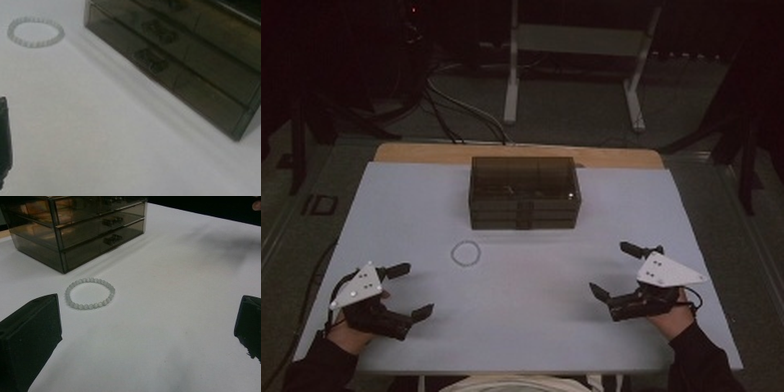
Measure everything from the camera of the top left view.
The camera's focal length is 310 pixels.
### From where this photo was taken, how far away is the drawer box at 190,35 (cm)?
Maybe 27.6 centimetres.

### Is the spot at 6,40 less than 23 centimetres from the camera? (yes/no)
No

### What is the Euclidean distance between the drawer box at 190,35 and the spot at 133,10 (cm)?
Best guess: 7.3 centimetres.

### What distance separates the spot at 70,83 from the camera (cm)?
Looks like 30.1 centimetres.

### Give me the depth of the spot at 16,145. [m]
Around 0.235 metres.

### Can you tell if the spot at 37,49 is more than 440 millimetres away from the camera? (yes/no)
No

